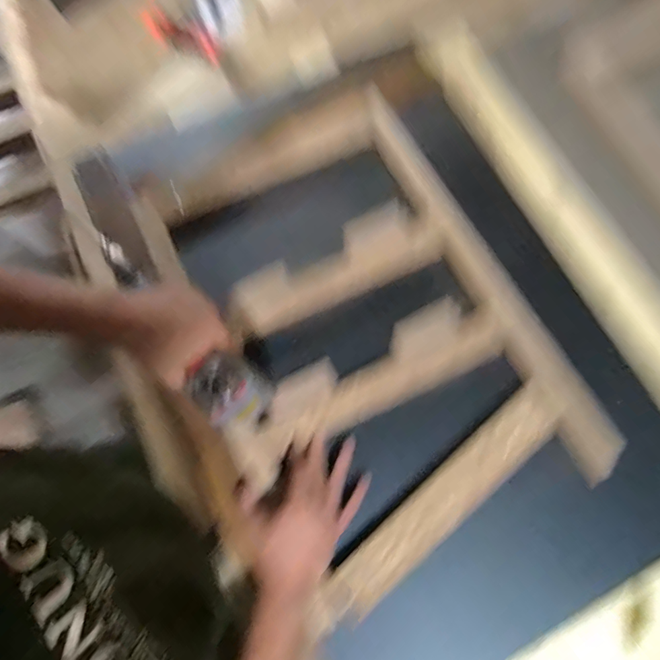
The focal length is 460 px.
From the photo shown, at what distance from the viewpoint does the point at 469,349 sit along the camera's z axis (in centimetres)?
53.7

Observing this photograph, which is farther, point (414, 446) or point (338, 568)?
point (414, 446)

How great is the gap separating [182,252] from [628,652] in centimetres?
68.2

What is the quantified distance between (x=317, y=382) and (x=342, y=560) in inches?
7.68

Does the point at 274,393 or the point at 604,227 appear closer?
the point at 274,393

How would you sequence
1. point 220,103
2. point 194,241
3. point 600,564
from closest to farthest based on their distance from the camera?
point 600,564 < point 194,241 < point 220,103

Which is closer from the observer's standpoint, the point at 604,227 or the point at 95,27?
the point at 604,227

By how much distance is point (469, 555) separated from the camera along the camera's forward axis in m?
0.54

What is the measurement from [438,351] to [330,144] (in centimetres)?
33.1

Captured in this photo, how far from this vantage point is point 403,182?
2.050ft

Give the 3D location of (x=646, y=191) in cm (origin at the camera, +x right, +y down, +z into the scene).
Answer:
(43.8, -19.0, 62.1)

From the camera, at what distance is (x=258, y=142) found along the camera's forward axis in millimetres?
669

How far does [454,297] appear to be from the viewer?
1.831ft

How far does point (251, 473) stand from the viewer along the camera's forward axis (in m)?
0.51

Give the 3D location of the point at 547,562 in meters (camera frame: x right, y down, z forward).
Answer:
(0.242, 0.259, 0.493)

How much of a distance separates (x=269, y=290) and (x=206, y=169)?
219 millimetres

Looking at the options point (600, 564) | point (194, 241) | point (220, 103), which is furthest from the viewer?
point (220, 103)

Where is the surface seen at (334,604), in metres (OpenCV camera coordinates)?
(0.005, 0.288, 0.470)

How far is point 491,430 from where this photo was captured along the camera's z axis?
51.3cm

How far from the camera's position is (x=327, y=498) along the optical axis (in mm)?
489

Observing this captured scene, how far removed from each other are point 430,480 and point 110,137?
2.162ft

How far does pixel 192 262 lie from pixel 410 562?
17.22 inches

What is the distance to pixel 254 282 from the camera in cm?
57.7
